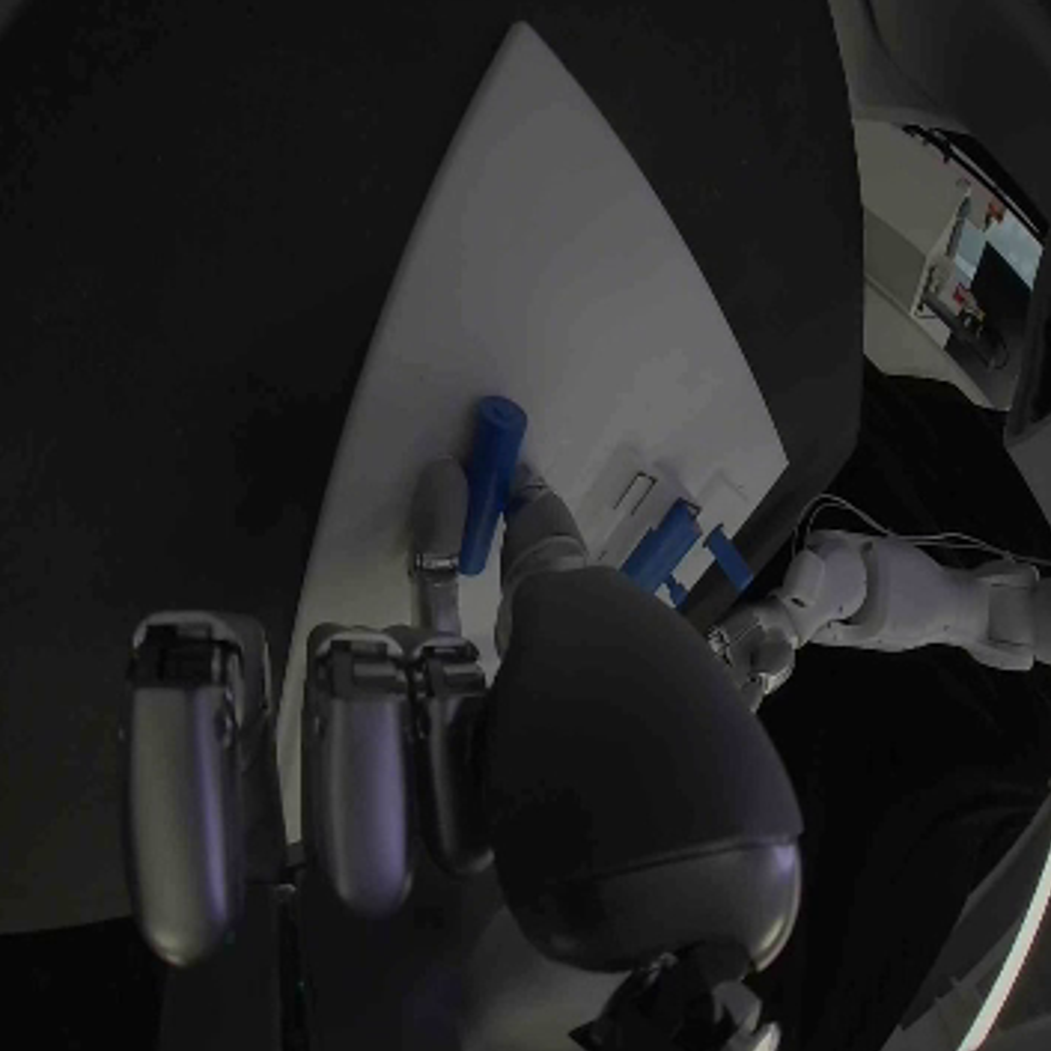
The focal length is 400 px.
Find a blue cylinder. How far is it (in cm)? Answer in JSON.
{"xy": [501, 424], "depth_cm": 10.9}
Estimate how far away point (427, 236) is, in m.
0.076
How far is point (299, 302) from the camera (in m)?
0.074
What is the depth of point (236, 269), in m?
0.062
